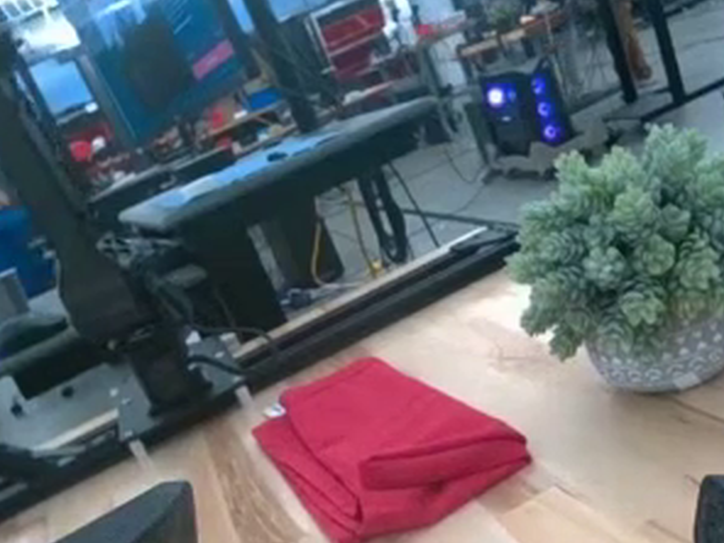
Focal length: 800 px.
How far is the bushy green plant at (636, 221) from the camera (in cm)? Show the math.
Actual size ≈ 10.2 cm
Endpoints: (615, 150), (669, 328)
Size in pixels = √((669 − 615)² + (328 − 150)²) = 186 px
Distance from the camera = focal length × actual size ÷ size in pixels = 800 × 10.2 ÷ 186 = 43.9 cm
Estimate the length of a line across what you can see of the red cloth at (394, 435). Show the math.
Actual size ≈ 12.3 cm
Endpoints: (299, 495), (453, 399)
Size in pixels = √((453 − 299)² + (495 − 399)²) = 181 px
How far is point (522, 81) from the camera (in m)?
3.85
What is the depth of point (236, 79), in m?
1.02
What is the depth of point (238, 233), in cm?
118.3
